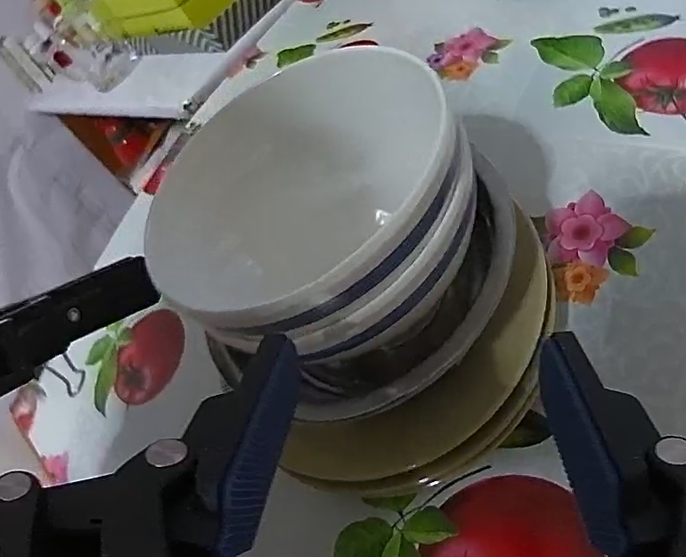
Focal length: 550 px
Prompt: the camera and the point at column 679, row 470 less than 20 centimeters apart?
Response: Yes

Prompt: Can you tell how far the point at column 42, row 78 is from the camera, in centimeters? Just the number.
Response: 95.4

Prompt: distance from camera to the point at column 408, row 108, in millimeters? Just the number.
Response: 170

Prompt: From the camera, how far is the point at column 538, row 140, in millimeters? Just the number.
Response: 266

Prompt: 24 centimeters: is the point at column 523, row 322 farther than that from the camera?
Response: No

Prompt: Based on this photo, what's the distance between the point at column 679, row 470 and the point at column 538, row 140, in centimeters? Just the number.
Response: 22.9

